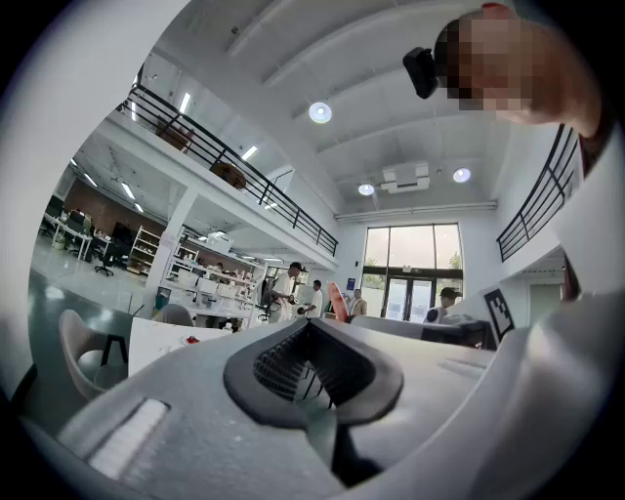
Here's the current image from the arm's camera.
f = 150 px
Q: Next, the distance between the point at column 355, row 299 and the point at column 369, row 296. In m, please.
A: The distance is about 0.671 m.
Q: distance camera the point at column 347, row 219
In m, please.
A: About 6.185 m.
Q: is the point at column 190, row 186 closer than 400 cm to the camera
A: Yep.
